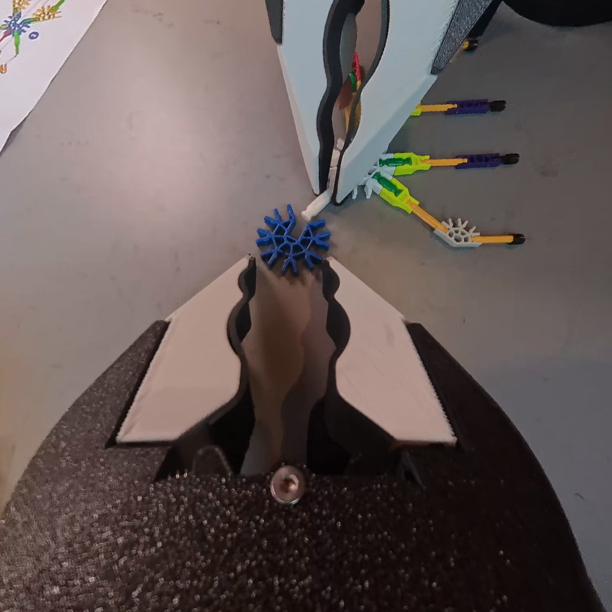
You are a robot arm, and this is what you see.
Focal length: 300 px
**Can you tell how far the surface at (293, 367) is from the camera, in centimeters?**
14.5

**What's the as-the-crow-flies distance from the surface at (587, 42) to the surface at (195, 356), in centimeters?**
28.9

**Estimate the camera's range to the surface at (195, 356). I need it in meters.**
0.082

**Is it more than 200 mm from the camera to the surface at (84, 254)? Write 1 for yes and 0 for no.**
0

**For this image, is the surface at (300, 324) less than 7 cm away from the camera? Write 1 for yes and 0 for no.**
0

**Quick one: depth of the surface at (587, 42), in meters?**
0.187

